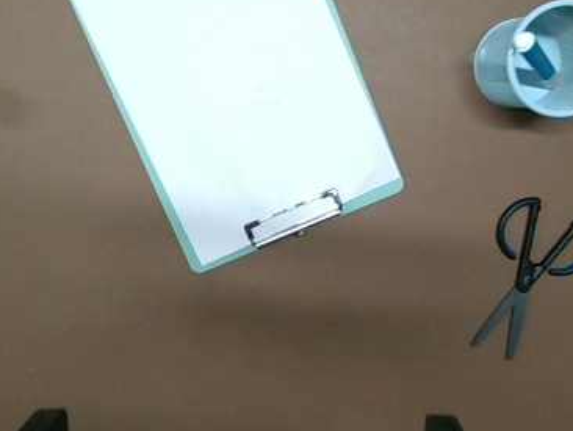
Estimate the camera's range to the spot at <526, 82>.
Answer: I'd estimate 54.9 cm.
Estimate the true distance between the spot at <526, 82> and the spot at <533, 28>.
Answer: Close to 4.7 cm.
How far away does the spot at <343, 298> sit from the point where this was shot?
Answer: The spot at <343, 298> sits about 59.9 cm away.
